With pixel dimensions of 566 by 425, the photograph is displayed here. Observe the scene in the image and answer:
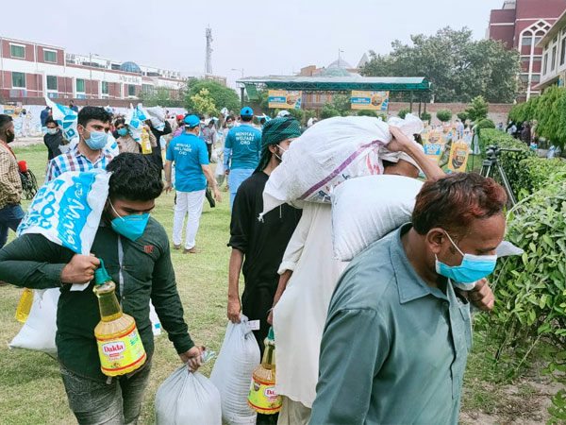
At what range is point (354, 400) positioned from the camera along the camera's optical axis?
1375 mm

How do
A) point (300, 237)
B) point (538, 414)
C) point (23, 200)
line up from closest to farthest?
1. point (300, 237)
2. point (538, 414)
3. point (23, 200)

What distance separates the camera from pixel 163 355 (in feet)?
14.8

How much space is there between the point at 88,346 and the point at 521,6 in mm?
74204

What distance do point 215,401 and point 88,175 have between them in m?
1.36

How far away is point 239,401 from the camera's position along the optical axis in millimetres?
3263

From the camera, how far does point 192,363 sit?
9.18ft

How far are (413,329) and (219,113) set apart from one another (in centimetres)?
5692

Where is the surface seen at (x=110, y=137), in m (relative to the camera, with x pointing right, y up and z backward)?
(-1.43, 0.62, -4.54)

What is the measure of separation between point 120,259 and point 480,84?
211 feet

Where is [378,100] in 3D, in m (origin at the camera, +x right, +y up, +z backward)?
(5.19, 6.08, -30.51)

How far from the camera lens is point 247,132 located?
8.34m

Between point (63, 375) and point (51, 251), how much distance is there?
1.82ft

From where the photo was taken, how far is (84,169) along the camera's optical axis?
4.18 metres

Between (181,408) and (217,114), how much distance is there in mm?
56113

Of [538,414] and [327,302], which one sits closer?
[327,302]

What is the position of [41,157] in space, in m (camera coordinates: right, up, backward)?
(-9.33, 2.13, -21.02)

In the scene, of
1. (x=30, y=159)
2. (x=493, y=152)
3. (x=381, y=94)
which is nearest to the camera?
(x=493, y=152)

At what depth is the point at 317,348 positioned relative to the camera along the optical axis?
254 centimetres

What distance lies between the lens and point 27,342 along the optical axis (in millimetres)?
3520

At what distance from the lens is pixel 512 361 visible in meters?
2.66

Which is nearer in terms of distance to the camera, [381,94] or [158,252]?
[158,252]

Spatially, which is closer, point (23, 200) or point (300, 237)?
point (300, 237)
